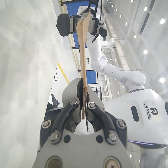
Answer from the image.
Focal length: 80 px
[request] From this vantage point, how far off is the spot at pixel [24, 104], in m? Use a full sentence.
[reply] The spot at pixel [24, 104] appears at a camera distance of 0.21m.
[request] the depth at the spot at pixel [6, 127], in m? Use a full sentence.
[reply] From where the picture was taken, the spot at pixel [6, 127] is about 0.15m away.
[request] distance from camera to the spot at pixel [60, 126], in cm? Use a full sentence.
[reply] From the viewpoint of this photo, the spot at pixel [60, 126] is 7cm away.
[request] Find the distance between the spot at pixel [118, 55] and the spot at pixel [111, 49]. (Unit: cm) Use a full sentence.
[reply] The actual distance between the spot at pixel [118, 55] and the spot at pixel [111, 49] is close to 83cm.
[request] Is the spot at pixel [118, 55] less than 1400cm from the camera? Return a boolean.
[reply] True
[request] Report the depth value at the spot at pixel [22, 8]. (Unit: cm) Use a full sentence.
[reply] The distance from the camera to the spot at pixel [22, 8] is 20cm.
